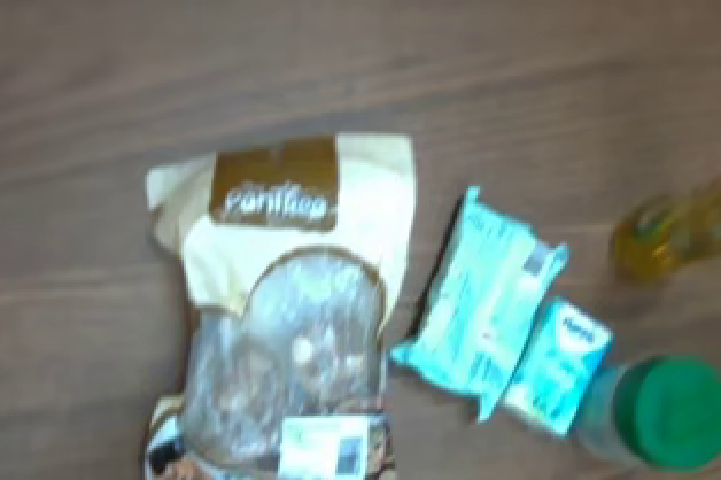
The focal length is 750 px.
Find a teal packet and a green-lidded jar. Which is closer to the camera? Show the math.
Teal packet: pixel (501, 265), depth ≈ 46.4 cm
Green-lidded jar: pixel (653, 421), depth ≈ 41.9 cm
Depths: 41.9 < 46.4
Answer: green-lidded jar
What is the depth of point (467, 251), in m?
0.455
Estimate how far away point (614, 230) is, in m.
0.517
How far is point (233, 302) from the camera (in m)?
0.390
